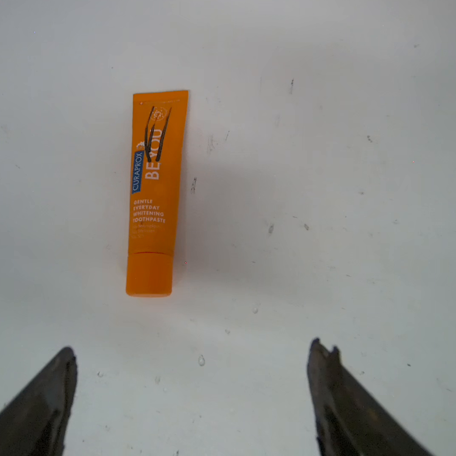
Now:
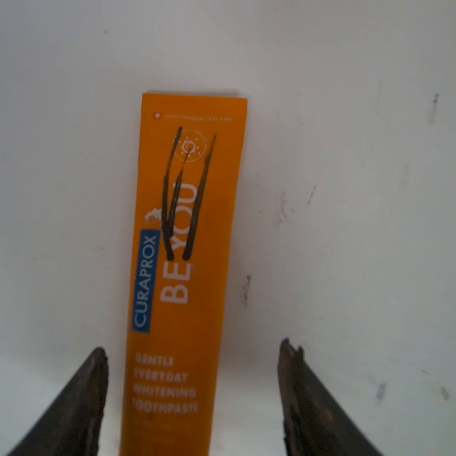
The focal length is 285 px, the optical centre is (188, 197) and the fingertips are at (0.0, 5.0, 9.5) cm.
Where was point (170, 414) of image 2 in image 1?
[151, 221]
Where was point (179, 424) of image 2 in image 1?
[156, 225]
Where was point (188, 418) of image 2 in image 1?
[160, 223]
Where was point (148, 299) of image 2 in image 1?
[139, 178]
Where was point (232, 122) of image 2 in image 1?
[180, 101]
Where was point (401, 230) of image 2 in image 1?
[276, 146]
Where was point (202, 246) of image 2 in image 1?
[165, 155]
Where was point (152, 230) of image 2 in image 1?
[140, 150]
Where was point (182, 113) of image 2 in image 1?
[154, 100]
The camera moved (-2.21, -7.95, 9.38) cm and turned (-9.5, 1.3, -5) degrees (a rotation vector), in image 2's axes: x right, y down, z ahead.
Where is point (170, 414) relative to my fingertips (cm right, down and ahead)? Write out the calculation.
Match in image 1: (151, 221)
Lens distortion: small
With the camera's turn undone = (151, 221) rotated by (9.5, -1.3, 5) degrees = (144, 170)
Parallax in y = 170 - 414 = -244 px
Pixels from centre = 170 - 197 = -27 px
Depth = (focal length · move down - pixels from centre · move ahead) / parallax = (285 · (-7.95) - (-27) · 9.38) / (-244) = (-2265.75 - (-253.26)) / (-244) = -2012.49 / (-244) = 8.2 cm
Right of the camera ≈ -0.5 cm
Down from the camera ≈ 5.8 cm
From the fingertips = (right, down, depth) - fingertips = (-0.5, 5.8, 8.2) - (0.0, 5.0, 9.5) = (-0.5, 0.8, -1.3) cm
Would the fingertips close on that exact spot? yes
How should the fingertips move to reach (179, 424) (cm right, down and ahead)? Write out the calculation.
Match in image 1: (156, 225)
Lens distortion: small
With the camera's turn undone = (156, 225) rotated by (9.5, -1.3, 5) degrees = (149, 175)
Parallax in y = 175 - 424 = -249 px
Pixels from centre = 175 - 197 = -22 px
Depth = (focal length · move down - pixels from centre · move ahead) / parallax = (285 · (-7.95) - (-22) · 9.38) / (-249) = (-2265.75 - (-206.36)) / (-249) = -2059.39 / (-249) = 8.3 cm
Right of the camera ≈ -0.3 cm
Down from the camera ≈ 6.2 cm
From the fingertips = (right, down, depth) - fingertips = (-0.3, 6.2, 8.3) - (0.0, 5.0, 9.5) = (-0.3, 1.2, -1.2) cm
Would the fingertips close on that exact spot? yes
